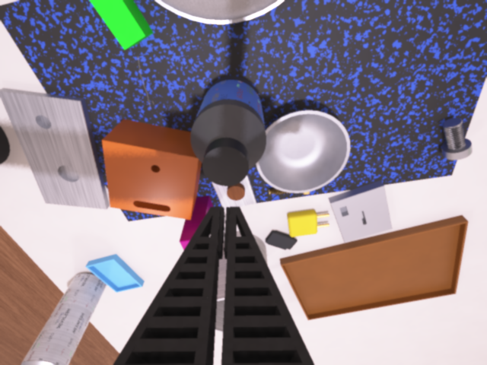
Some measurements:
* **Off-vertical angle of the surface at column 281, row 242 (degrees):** 90 deg
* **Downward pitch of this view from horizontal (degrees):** 54 deg
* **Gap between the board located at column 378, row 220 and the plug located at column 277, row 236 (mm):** 61 millimetres
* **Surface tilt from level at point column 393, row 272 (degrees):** 0 deg
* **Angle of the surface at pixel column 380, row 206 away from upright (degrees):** 90 deg
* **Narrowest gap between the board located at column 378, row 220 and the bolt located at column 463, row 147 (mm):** 66 millimetres
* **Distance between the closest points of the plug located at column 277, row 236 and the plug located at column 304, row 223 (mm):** 6 millimetres
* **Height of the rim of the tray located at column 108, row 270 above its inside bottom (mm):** 8 millimetres
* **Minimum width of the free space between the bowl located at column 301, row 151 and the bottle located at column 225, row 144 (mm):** 6 millimetres
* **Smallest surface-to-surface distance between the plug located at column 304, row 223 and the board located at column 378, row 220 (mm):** 6 millimetres
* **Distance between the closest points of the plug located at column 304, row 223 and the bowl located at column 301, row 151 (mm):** 58 millimetres
